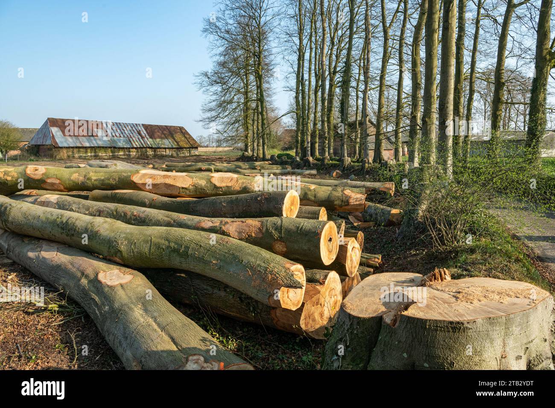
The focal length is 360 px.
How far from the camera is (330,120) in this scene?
73.4ft

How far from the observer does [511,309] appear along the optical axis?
99.1 inches

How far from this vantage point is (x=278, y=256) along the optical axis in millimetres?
3928

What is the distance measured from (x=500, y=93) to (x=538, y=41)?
7.02 feet

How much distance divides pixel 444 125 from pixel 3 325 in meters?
7.71

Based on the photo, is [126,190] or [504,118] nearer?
[126,190]

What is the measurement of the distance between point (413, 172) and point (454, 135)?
2837mm

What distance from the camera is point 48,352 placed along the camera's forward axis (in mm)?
3654

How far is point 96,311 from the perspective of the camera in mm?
3949

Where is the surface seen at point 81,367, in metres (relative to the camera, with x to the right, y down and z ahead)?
(-1.91, 1.60, 3.49)

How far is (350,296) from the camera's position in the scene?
119 inches

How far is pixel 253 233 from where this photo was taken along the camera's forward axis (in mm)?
4617

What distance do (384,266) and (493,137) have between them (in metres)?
2.69

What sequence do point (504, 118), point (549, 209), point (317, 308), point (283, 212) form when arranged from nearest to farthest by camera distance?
1. point (317, 308)
2. point (283, 212)
3. point (549, 209)
4. point (504, 118)

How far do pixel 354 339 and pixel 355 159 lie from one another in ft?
71.0

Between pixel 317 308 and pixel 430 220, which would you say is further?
pixel 430 220

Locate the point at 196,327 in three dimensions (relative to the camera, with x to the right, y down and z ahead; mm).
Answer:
(-818, 1244, 3588)

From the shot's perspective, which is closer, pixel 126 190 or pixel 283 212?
pixel 283 212

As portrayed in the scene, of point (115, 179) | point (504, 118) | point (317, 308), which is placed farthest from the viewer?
point (504, 118)

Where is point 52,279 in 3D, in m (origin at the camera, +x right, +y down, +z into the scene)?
(-2.98, 1.00, 4.72)

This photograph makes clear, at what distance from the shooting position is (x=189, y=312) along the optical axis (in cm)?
456

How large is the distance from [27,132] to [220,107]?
131 ft

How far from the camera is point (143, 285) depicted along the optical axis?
412 cm
